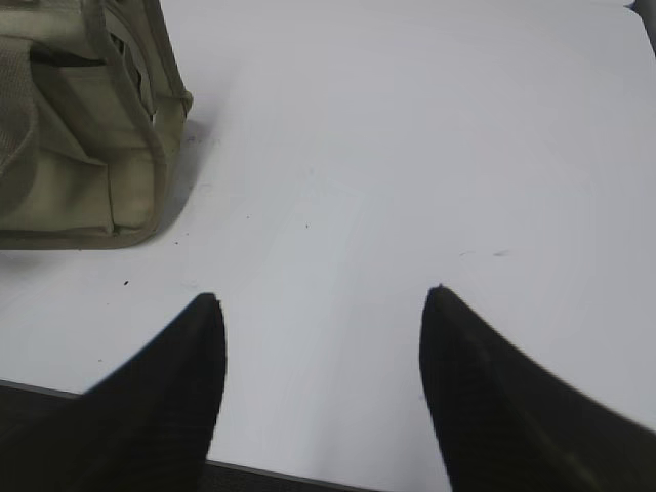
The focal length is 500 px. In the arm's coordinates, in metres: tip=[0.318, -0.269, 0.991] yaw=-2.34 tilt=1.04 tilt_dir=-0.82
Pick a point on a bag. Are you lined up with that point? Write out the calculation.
Bag: pixel (82, 155)
Going straight down, the gripper lands at: (284, 485)
Gap right in the image ≈ -0.143 m
Gap up in the image ≈ 0.185 m
Image right, in the arm's axes = (cos(yaw), sin(yaw)) = (cos(-2.34), sin(-2.34)) = (-0.696, -0.718)
Image up, in the arm's axes = (-sin(yaw), cos(yaw)) = (0.718, -0.696)
Move = gap right · image right + gap up · image up = -0.143 · (-0.696, -0.718) + 0.185 · (0.718, -0.696) = (0.232, -0.026) m
Target = tip + move = (0.318, -0.269) + (0.232, -0.026) = (0.550, -0.295) m
Distance to move = √(0.232² + (-0.026)²) = 0.233 m
Lined up (within 0.02 m)? 0.233 ≥ 0.02, so no
